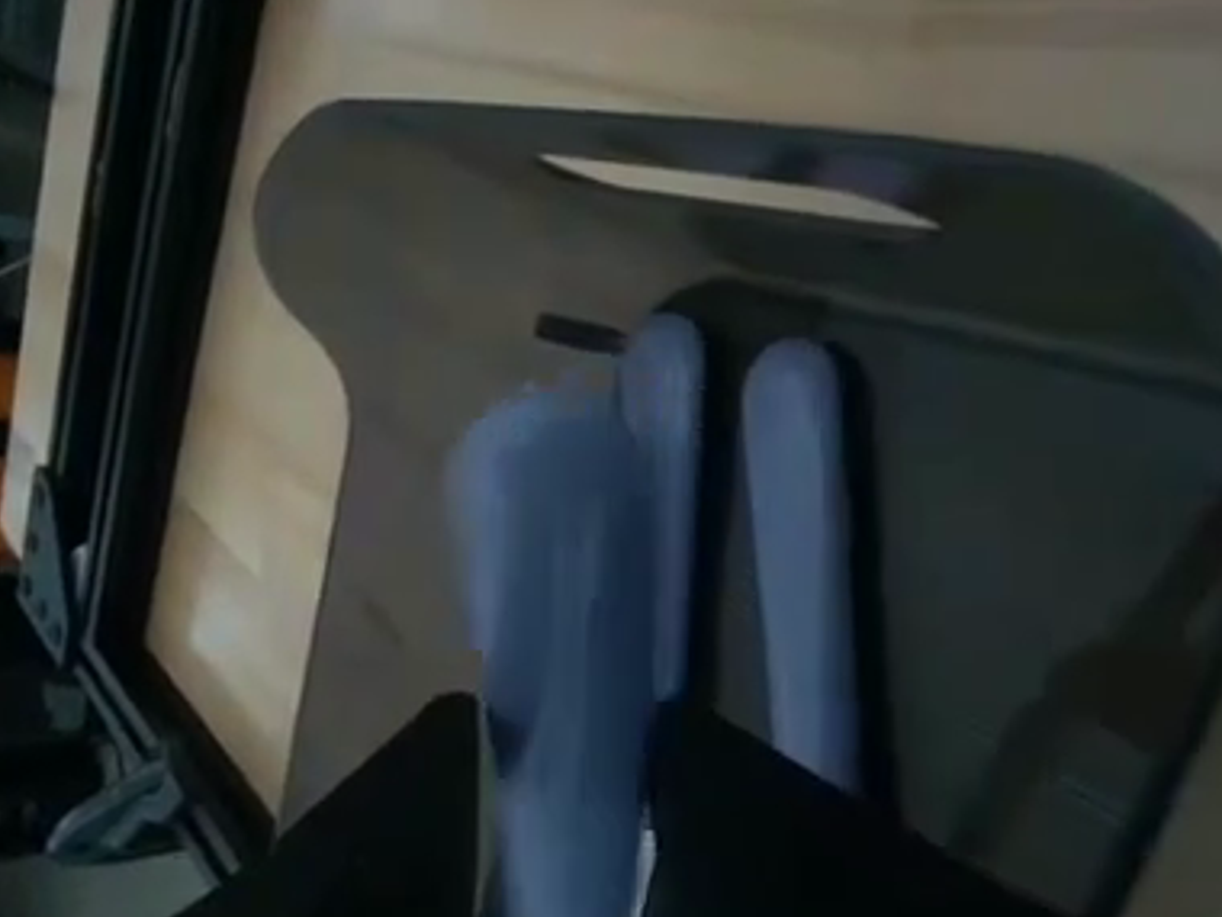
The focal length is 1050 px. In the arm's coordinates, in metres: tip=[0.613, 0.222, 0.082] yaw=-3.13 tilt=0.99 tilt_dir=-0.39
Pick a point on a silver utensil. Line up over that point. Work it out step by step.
Silver utensil: pixel (561, 532)
Where the gripper would land: (585, 751)
Gap right in the picture ≈ 0.004 m
Gap up in the picture ≈ 0.023 m
Picture right, in the arm's axes = (cos(yaw), sin(yaw)) = (cos(-3.13), sin(-3.13)) = (-1.000, -0.012)
Picture up, in the arm's axes = (-sin(yaw), cos(yaw)) = (0.012, -1.000)
Move = gap right * picture right + gap up * picture up = 0.004 * (-1.000, -0.012) + 0.023 * (0.012, -1.000) = (-0.004, -0.023) m
Target = tip + move = (0.613, 0.222) + (-0.004, -0.023) = (0.609, 0.199) m
Length of the move = sqrt((-0.004)^2 + (-0.023)^2) = 0.023 m
Lined up already (within 0.02 m)? 0.023 >= 0.02, so no
